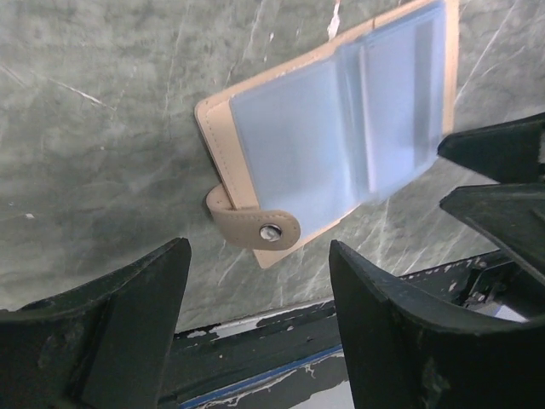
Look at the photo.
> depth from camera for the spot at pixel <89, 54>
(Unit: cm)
Approximately 11.4 centimetres
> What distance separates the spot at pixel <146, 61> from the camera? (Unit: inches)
Approximately 4.9 inches
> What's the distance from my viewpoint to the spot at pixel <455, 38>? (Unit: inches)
Approximately 7.5 inches
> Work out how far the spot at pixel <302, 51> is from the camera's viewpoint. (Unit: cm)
Approximately 15.3 centimetres
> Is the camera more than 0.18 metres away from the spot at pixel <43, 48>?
No
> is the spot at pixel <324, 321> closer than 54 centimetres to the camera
Yes
